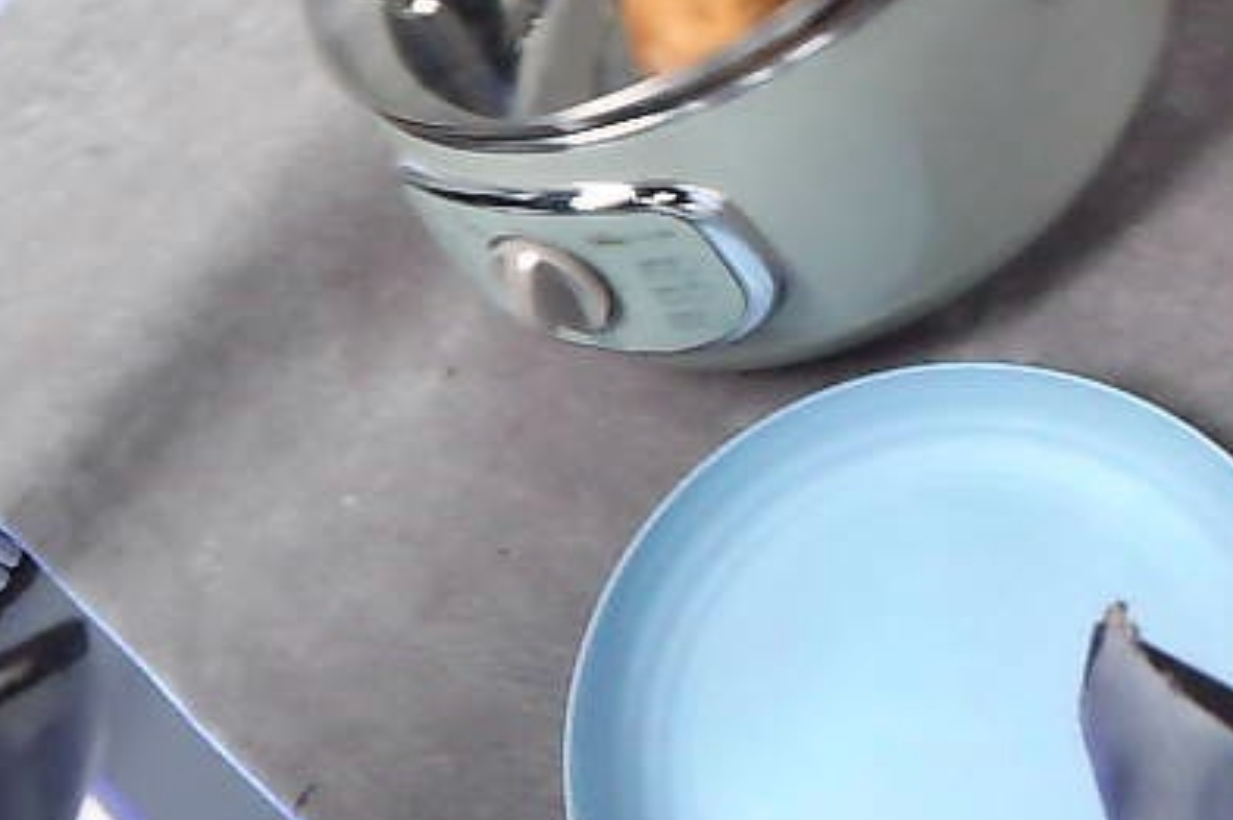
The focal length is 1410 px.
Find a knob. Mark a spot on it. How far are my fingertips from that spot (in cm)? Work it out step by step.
Where the fingertips would meet: at (596, 658), depth ≈ 13.4 cm
Knob: at (549, 283), depth ≈ 39.9 cm
Forward = object depth - fingertip depth = 39.9 - 13.4 = 26.5 cm
Right of the fingertips ≈ -1.4 cm
Down from the fingertips ≈ -5.5 cm
Total distance = √(forward² + right² + down²) = √(26.5² + (-1.4)² + (-5.5)²) = 27.1 cm
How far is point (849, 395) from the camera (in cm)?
41.7
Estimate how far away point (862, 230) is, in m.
0.381
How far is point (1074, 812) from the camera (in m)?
0.349
